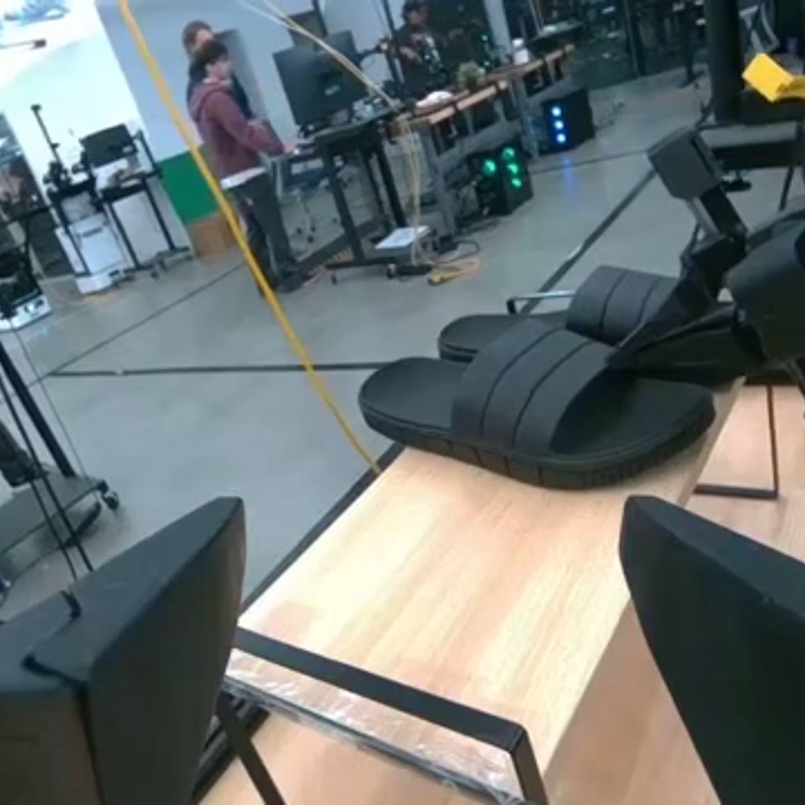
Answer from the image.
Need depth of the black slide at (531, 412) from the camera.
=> Roughly 16.6 inches
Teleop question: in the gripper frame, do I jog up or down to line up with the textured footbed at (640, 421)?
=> Down
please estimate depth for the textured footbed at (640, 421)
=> Roughly 16.0 inches
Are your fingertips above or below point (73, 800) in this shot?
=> Above
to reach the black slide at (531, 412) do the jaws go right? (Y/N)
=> Y
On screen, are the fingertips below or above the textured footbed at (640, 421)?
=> Below
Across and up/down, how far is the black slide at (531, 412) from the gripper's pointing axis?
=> Right: 3.1 inches / down: 3.5 inches
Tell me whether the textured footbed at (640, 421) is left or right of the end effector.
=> Right
